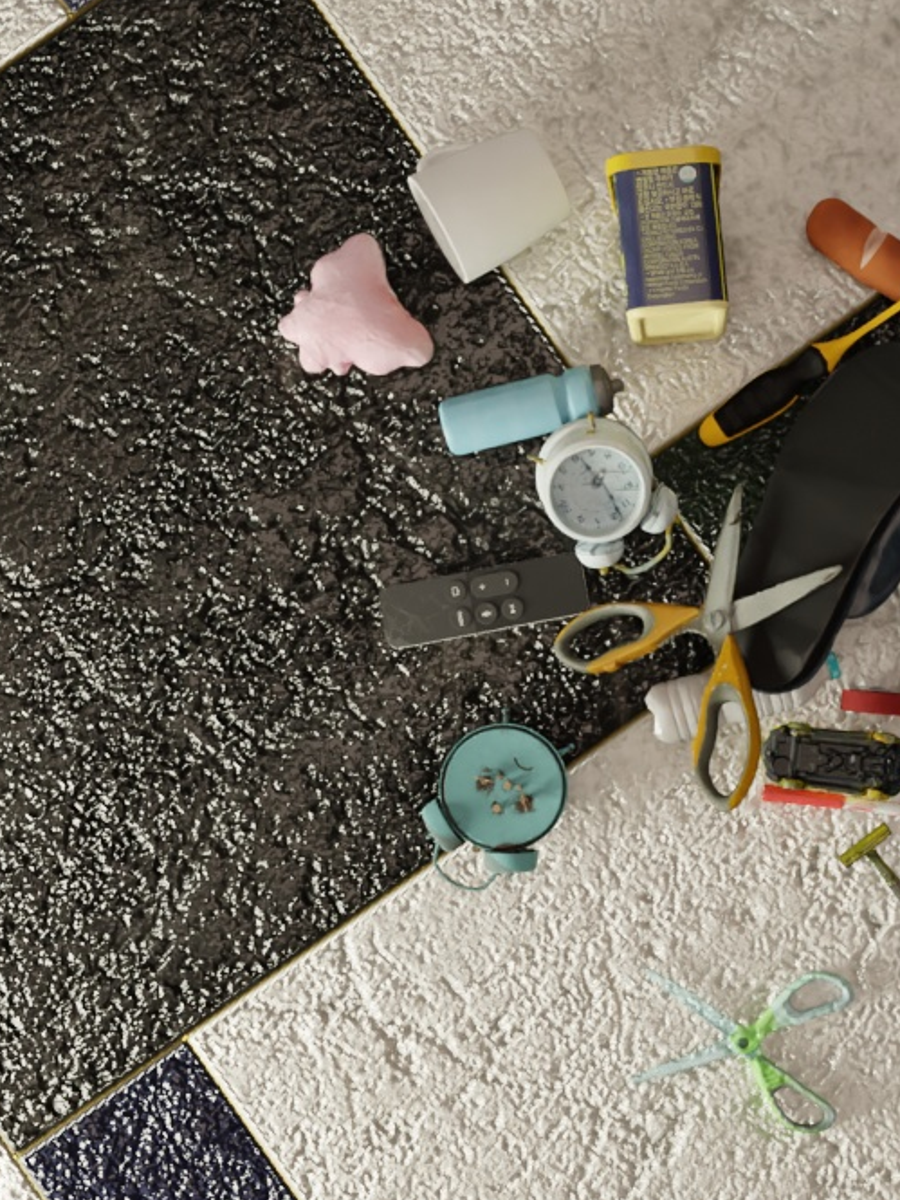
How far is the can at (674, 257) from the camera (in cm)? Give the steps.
Opposite edges: (662, 149), (677, 343)
Physical size parallel to the image plane ≈ 13.2 cm
Size in the image = √((677 − 662)² + (343 − 149)²) = 195 px
Focal length ≈ 1650 px
Distance from the camera = focal length × physical size ÷ size in the image = 1650 × 13.2 ÷ 195 = 111.7 cm
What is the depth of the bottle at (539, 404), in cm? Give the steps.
Opposite edges: (442, 431), (616, 384)
Physical size parallel to the image plane ≈ 12.7 cm
Size in the image = √((616 − 442)² + (431 − 384)²) = 180 px
Distance from the camera = focal length × physical size ÷ size in the image = 1650 × 12.7 ÷ 180 = 116.4 cm
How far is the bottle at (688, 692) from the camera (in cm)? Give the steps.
Opposite edges: (652, 718), (837, 661)
Physical size parallel to the image plane ≈ 13.6 cm
Size in the image = √((837 − 652)² + (718 − 661)²) = 194 px
Distance from the camera = focal length × physical size ÷ size in the image = 1650 × 13.6 ÷ 194 = 115.7 cm
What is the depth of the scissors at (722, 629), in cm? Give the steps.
Opposite edges: (832, 565), (666, 741)
Physical size parallel to the image plane ≈ 16.5 cm
Size in the image = √((832 − 666)² + (741 − 565)²) = 242 px
Distance from the camera = focal length × physical size ÷ size in the image = 1650 × 16.5 ÷ 242 = 112.5 cm
